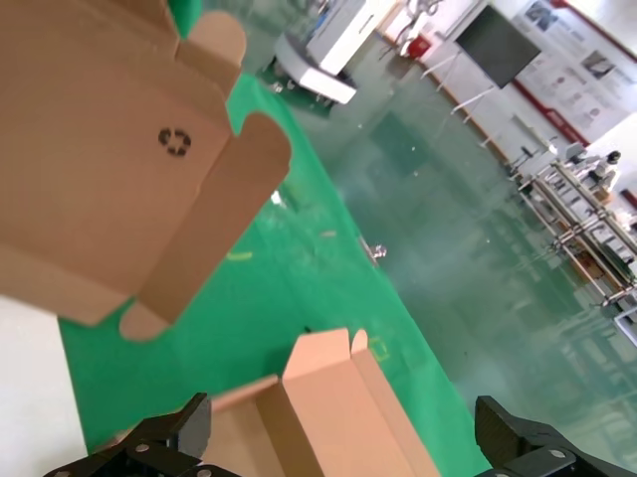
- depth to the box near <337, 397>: 0.498 m
